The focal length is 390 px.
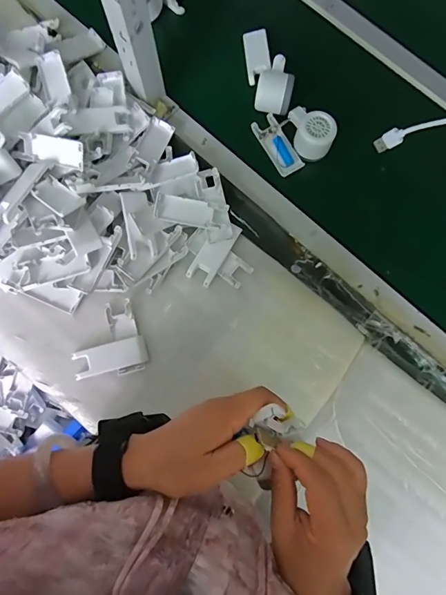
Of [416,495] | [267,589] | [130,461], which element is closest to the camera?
[267,589]

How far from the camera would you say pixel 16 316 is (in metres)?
0.563

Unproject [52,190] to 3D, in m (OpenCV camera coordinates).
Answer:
(-0.239, -0.151, 0.545)

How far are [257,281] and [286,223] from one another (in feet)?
0.359

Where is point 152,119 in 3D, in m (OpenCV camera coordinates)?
(-0.110, -0.278, 0.608)

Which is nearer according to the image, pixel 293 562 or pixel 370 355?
pixel 293 562

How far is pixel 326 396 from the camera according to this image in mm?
551

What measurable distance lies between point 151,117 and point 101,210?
176 mm

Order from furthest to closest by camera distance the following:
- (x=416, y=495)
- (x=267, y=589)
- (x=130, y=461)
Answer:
(x=416, y=495) > (x=130, y=461) > (x=267, y=589)

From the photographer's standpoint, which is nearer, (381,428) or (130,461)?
(130,461)

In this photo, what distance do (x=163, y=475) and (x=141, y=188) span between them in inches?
16.34

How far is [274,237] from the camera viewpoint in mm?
599

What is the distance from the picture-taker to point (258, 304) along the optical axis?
0.565 metres

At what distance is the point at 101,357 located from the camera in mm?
549

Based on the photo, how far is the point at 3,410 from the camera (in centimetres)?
66.8

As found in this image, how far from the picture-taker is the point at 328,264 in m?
0.593

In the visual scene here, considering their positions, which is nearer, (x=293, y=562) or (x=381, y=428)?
(x=293, y=562)

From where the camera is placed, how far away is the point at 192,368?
0.558 m

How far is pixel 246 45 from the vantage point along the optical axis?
2.148 feet

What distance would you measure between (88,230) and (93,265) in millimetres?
48

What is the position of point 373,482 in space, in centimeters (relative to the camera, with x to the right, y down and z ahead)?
(20.7, 25.4, 53.4)

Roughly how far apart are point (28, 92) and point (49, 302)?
1.000 feet

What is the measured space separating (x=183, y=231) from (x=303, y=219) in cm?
18.6
